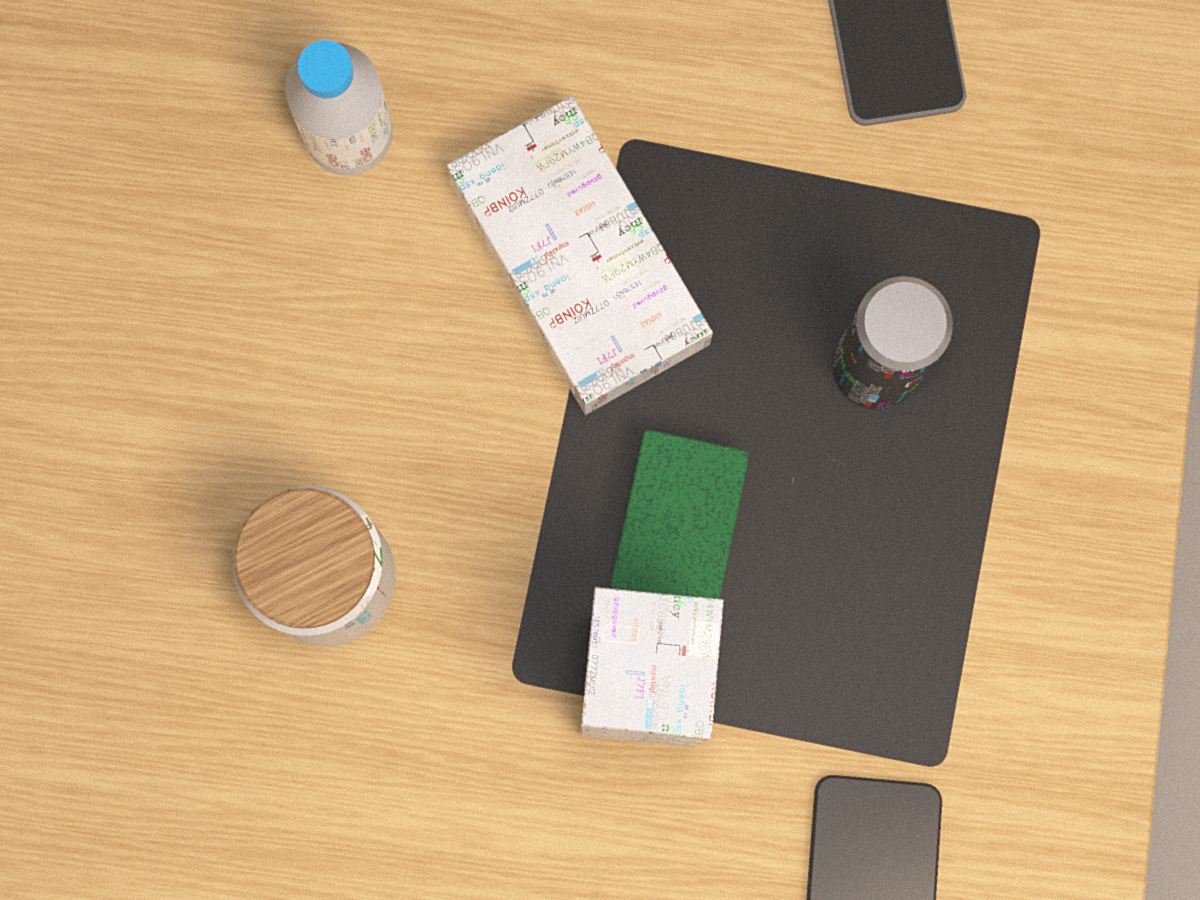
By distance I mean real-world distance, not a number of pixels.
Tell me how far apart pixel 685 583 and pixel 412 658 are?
0.557ft

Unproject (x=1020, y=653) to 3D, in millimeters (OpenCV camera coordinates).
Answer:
(250, 121, 1362)

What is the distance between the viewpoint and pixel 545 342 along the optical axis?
1374mm

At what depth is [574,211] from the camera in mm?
1361

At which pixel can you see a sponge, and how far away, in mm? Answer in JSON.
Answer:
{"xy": [680, 517], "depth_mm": 1339}

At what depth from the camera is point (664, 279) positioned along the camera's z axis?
135.5 centimetres

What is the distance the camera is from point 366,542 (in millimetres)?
1253

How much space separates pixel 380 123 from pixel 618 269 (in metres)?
0.17

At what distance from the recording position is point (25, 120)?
140.9 centimetres

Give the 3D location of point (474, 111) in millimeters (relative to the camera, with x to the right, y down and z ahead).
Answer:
(-77, -209, 1411)

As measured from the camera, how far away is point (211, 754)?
4.431 ft

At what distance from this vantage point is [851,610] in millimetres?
1365

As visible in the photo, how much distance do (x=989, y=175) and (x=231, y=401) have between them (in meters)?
0.48

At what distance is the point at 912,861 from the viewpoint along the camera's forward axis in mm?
1335

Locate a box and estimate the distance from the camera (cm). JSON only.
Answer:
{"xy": [652, 667], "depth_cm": 116.8}

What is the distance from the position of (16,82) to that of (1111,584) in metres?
0.73
